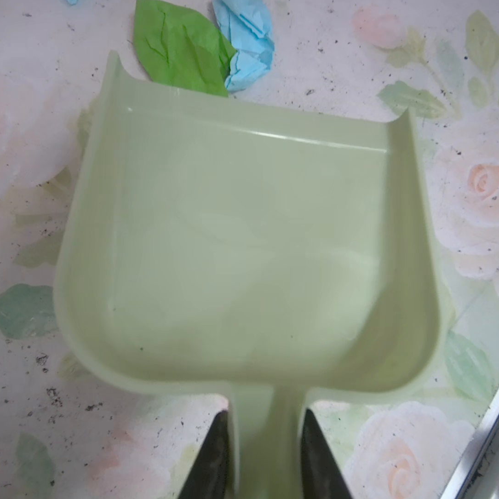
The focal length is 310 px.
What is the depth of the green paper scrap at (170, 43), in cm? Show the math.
Actual size ≈ 6.8 cm
Edges: (134, 36), (232, 57)
Size in the image = √((232 − 134)² + (57 − 36)²) = 100 px
Distance from the camera = focal length × actual size ÷ size in the image = 310 × 6.8 ÷ 100 = 21.1 cm
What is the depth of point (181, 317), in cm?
10.8
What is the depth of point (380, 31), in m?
0.24
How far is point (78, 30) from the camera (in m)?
0.22
